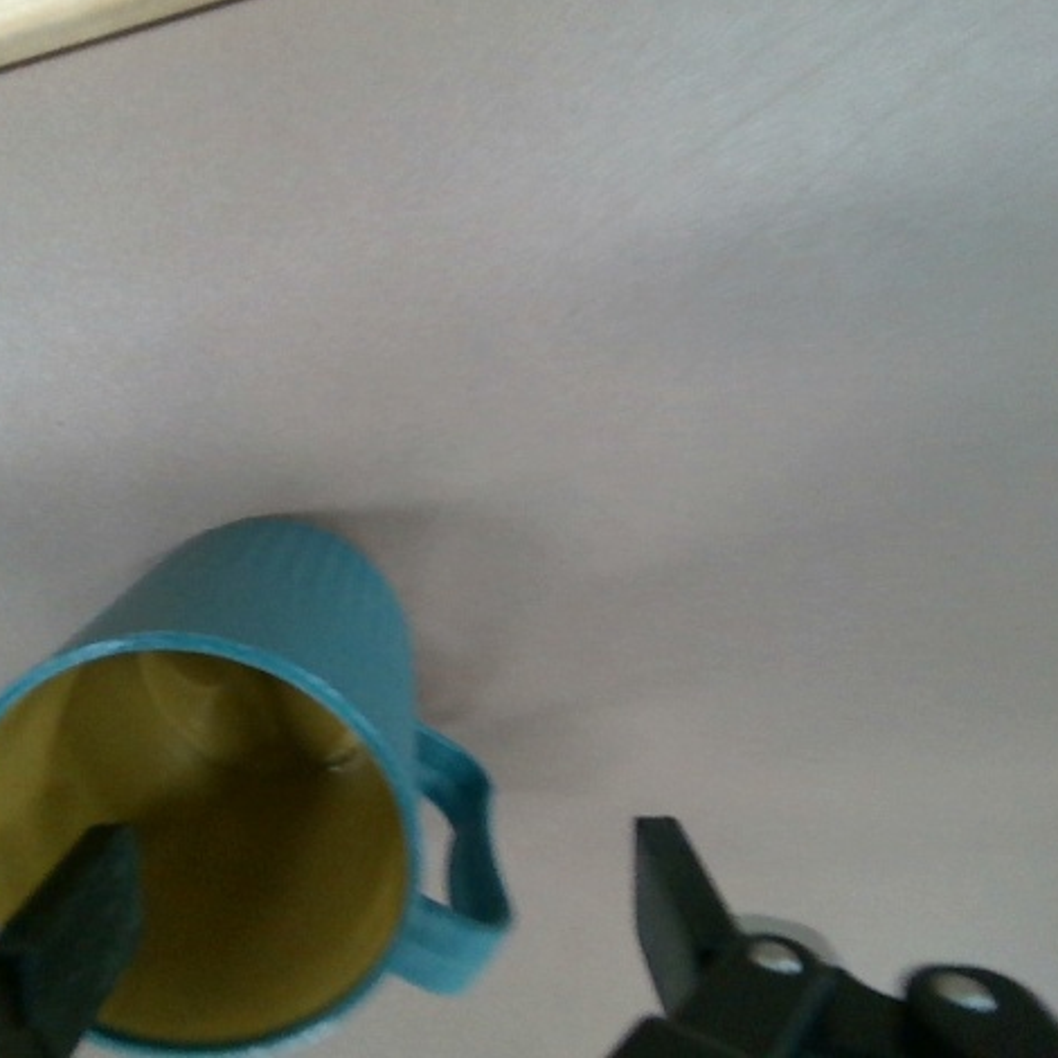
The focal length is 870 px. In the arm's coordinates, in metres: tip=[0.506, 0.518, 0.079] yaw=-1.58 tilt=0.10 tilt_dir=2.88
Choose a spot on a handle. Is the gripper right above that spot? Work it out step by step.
Handle: pixel (451, 939)
Where the gripper would land: (387, 838)
Offset right in the picture ~ 0.012 m
Offset up in the picture ~ -0.016 m
Picture right, in the arm's axes = (cos(yaw), sin(yaw)) = (cos(-1.58), sin(-1.58)) = (-0.009, -1.000)
Picture up, in the arm's axes = (-sin(yaw), cos(yaw)) = (1.000, -0.009)
Move = offset right * picture right + offset up * picture up = 0.012 * (-0.009, -1.000) + (-0.016) * (1.000, -0.009) = (-0.016, -0.012) m
Goal = tip + move = (0.506, 0.518) + (-0.016, -0.012) = (0.490, 0.506) m
Distance to move = sqrt((-0.016)**2 + (-0.012)**2) = 0.02000 m
Lined up (within 0.02 m)? 0.02000 >= 0.02, so no
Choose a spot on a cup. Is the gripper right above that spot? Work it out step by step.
Cup: pixel (230, 719)
Where the gripper would land: (387, 838)
Offset right in the picture ~ -0.045 m
Offset up in the picture ~ -0.004 m
Picture right, in the arm's axes = (cos(yaw), sin(yaw)) = (cos(-1.58), sin(-1.58)) = (-0.009, -1.000)
Picture up, in the arm's axes = (-sin(yaw), cos(yaw)) = (1.000, -0.009)
Move = offset right * picture right + offset up * picture up = -0.045 * (-0.009, -1.000) + (-0.004) * (1.000, -0.009) = (-0.004, 0.045) m
Goal = tip + move = (0.506, 0.518) + (-0.004, 0.045) = (0.502, 0.563) m
Distance to move = sqrt((-0.004)**2 + 0.045**2) = 0.045 m
Lined up (within 0.02 m)? 0.045 >= 0.02, so no
